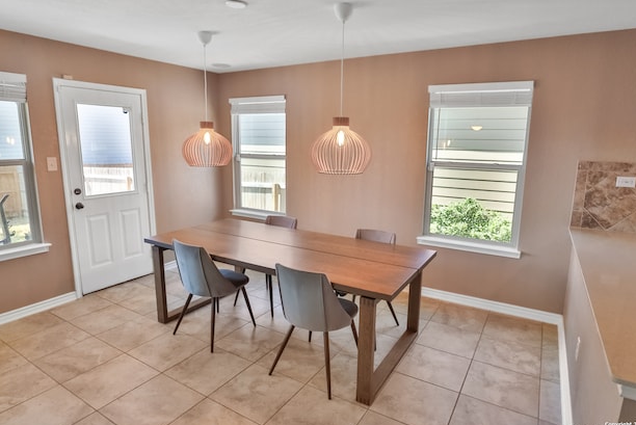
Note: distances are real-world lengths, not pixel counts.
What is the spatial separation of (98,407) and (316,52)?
3360 millimetres

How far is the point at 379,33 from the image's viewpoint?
119 inches

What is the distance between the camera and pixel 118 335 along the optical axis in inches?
120

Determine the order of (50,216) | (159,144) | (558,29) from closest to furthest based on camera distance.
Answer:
(558,29)
(50,216)
(159,144)

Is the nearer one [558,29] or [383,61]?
[558,29]

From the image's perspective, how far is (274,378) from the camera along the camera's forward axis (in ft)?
8.28

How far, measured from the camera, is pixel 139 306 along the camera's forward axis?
11.8 ft

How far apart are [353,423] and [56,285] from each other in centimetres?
309

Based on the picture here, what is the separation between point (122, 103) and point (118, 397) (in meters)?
2.88

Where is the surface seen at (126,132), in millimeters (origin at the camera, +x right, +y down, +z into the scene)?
(-2043, -853, 4000)

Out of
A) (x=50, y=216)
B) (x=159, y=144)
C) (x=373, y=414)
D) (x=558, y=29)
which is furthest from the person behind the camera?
(x=159, y=144)

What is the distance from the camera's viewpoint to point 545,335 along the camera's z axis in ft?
10.2

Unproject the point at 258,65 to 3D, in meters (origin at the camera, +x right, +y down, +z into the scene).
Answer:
(-0.70, -1.72, 4.41)

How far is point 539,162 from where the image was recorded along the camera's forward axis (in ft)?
10.5

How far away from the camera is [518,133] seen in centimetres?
332

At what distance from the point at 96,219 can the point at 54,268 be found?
585 mm

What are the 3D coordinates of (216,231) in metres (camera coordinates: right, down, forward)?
(-0.93, 0.17, 3.44)

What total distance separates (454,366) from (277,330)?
1.40 metres

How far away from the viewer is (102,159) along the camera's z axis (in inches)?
151

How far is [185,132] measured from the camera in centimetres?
459

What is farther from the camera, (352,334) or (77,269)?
(77,269)

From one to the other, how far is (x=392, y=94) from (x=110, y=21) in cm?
248

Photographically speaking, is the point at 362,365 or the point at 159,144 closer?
the point at 362,365
